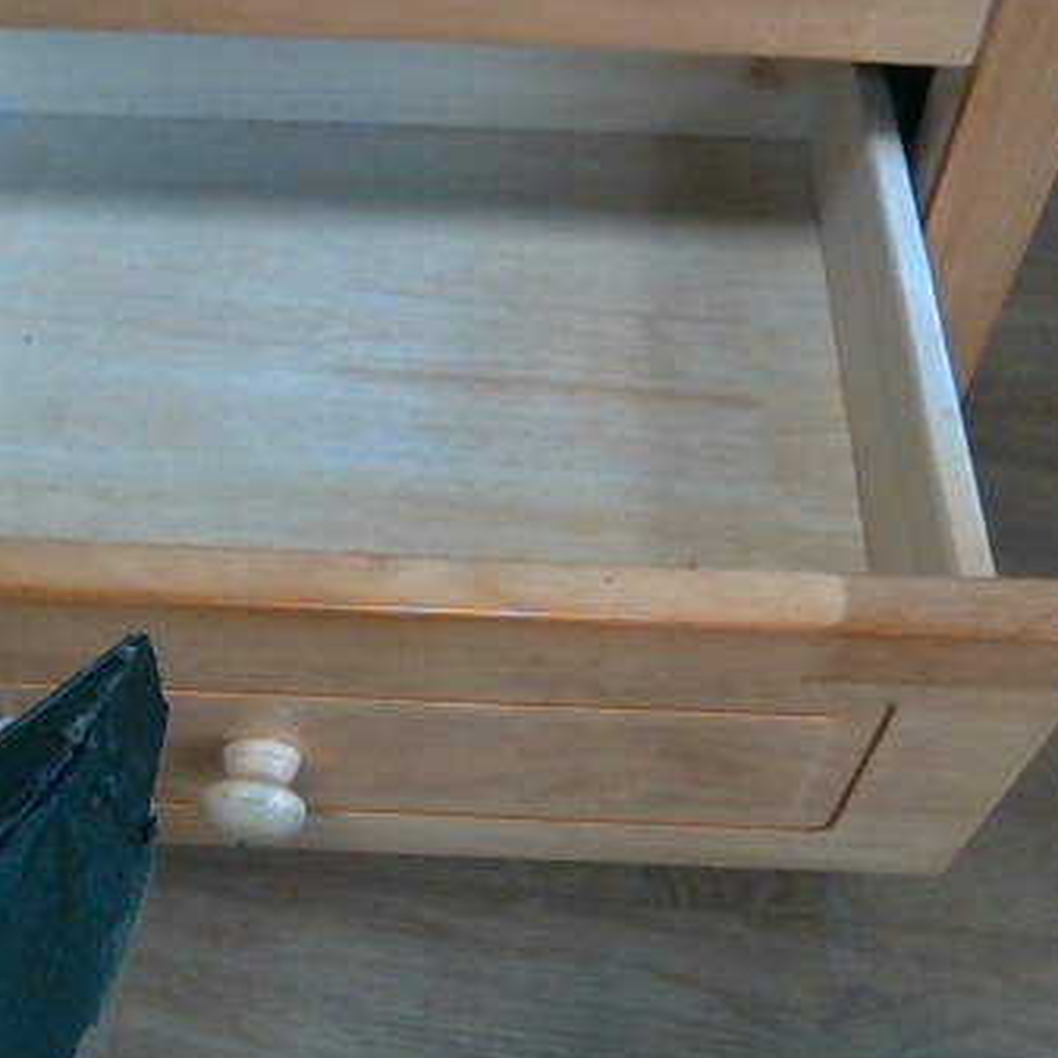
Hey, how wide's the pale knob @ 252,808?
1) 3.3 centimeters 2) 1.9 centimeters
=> 2) 1.9 centimeters
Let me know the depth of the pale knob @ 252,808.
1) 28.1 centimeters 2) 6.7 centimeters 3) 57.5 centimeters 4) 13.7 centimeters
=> 1) 28.1 centimeters
